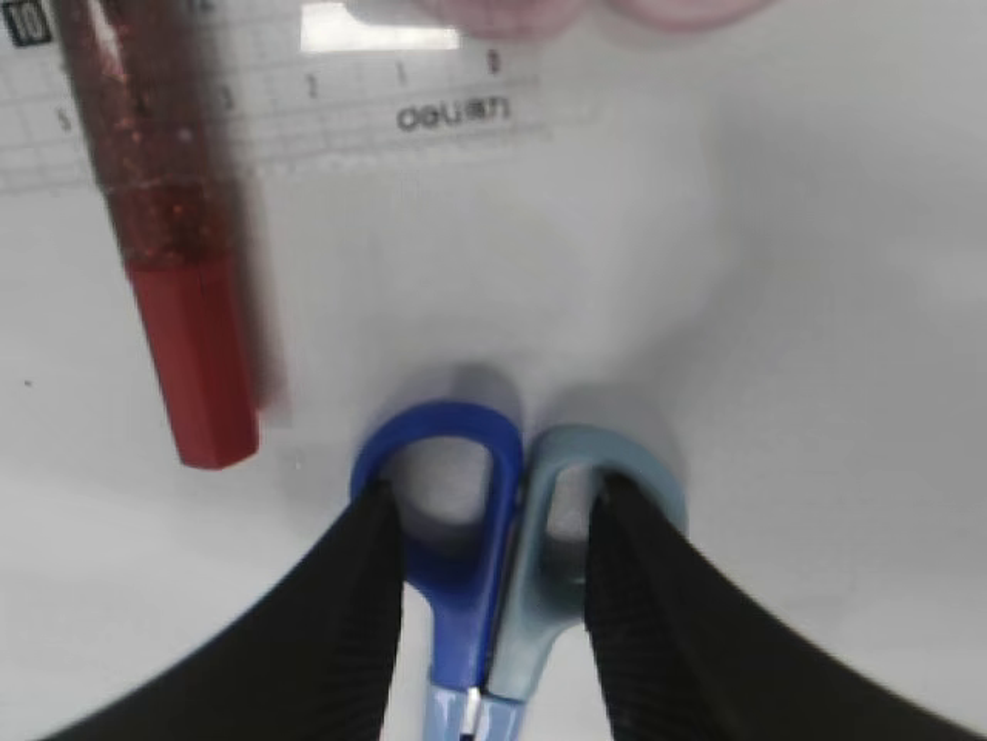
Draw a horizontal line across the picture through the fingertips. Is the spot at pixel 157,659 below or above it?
below
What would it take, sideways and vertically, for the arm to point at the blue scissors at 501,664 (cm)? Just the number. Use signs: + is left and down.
[-0.2, +3.3]
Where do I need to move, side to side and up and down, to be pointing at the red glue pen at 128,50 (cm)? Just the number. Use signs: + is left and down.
[+3.9, -6.8]
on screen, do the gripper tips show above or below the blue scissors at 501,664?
above
